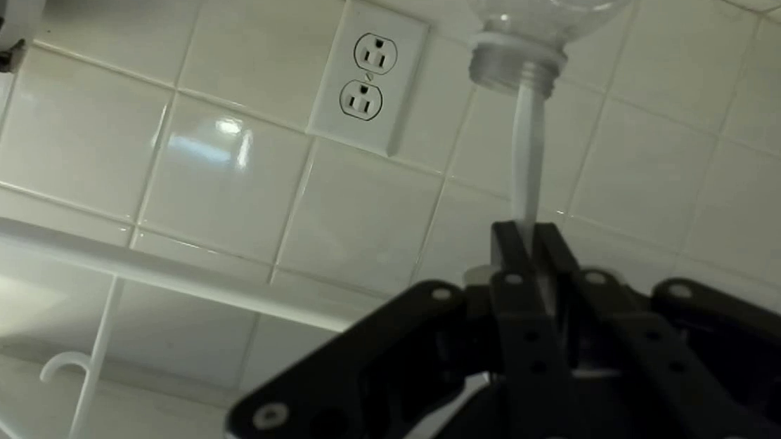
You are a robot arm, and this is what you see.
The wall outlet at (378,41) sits 16 in from the camera.
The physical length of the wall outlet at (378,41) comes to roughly 4 in.
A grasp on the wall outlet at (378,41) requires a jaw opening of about 3 in.
